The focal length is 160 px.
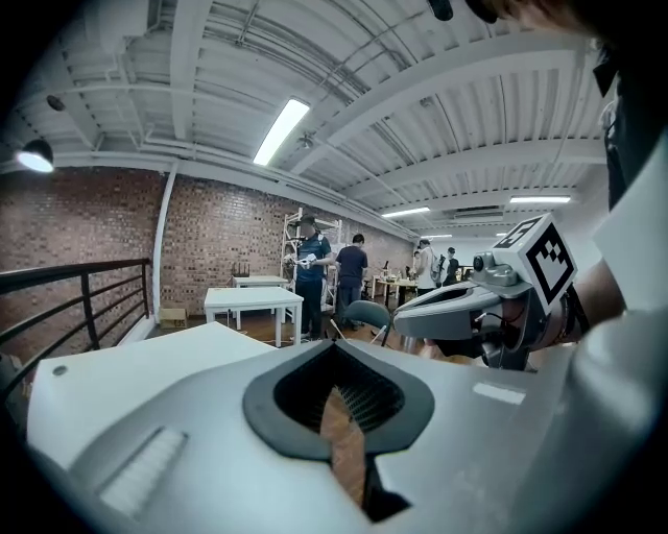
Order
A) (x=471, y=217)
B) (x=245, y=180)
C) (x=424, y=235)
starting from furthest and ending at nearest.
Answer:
(x=424, y=235) → (x=471, y=217) → (x=245, y=180)

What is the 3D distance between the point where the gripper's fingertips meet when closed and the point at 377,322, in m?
1.17

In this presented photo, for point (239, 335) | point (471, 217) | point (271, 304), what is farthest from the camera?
point (471, 217)

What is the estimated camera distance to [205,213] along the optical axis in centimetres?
209.7

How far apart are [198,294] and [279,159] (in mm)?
2712

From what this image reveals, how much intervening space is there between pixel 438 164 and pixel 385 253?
3583 mm

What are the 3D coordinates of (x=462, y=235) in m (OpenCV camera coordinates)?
(4.106, -0.969, 4.206)

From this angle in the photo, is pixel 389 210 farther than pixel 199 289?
Yes

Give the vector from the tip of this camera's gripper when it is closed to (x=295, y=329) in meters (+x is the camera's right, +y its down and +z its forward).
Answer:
(-0.364, 0.541, 1.289)

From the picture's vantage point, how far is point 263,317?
8.656 ft

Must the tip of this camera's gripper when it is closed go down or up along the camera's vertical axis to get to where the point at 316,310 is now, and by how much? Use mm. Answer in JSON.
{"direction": "down", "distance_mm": 514}

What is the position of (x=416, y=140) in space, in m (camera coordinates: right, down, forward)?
(1.206, -1.830, 1.799)

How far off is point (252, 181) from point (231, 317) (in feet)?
8.06

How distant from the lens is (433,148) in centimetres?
188.0

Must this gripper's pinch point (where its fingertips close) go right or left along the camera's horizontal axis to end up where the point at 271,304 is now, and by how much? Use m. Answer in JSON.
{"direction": "left", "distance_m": 0.514}

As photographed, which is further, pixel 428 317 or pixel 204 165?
pixel 204 165

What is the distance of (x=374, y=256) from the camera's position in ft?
16.55

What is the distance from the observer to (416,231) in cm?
512.5

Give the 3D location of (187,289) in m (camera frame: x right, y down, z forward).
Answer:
(-2.313, 0.379, 1.961)

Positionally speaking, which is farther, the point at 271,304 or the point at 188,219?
the point at 188,219

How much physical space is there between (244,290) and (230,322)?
4.050 feet

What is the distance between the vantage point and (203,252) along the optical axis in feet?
6.97

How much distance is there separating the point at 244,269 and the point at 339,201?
260.3 cm

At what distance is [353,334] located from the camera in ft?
7.98

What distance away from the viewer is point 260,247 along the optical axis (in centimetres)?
278.6

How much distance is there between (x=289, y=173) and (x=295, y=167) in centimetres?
15.2

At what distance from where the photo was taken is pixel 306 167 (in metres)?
2.44
